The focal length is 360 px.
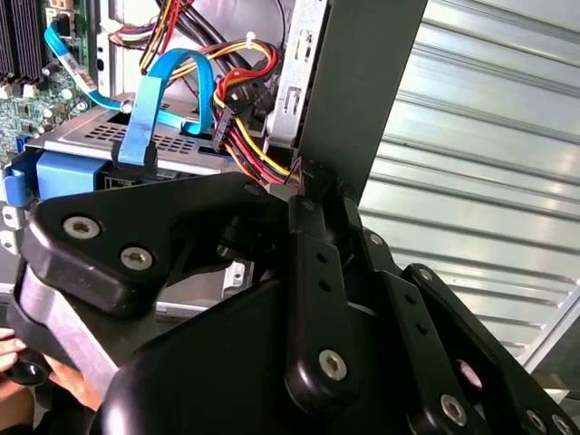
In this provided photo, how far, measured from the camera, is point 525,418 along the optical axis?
7.6 cm

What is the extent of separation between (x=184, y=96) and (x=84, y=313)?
0.281 m

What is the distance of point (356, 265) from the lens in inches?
4.60

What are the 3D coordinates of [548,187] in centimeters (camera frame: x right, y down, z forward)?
(28.6, -3.2, 39.0)

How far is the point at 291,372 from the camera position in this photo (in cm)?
6.4

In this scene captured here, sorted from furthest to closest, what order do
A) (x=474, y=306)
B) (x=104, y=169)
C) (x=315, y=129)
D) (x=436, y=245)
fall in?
(x=474, y=306) > (x=436, y=245) > (x=104, y=169) > (x=315, y=129)

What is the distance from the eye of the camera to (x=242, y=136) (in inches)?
6.44

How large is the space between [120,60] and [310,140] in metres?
0.221

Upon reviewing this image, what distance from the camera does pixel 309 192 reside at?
0.133 metres

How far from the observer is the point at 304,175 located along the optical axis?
14.5 cm

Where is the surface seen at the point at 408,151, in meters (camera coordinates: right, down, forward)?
(0.120, -0.064, 0.360)

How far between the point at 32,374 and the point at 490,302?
0.571 meters

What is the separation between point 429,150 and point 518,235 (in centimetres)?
16.7

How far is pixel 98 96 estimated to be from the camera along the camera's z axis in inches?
9.91

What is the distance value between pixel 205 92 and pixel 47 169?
92mm

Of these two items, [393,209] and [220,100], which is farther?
[393,209]

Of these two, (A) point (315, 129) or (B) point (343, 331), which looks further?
(A) point (315, 129)

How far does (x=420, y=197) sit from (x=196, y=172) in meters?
0.271

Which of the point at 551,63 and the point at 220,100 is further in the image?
the point at 551,63

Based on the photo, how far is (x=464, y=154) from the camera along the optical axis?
1.198 feet

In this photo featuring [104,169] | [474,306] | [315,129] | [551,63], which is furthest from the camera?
[474,306]

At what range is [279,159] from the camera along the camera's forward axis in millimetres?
173

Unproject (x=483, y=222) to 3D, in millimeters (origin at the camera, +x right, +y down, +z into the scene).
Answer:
(223, 7, 407)
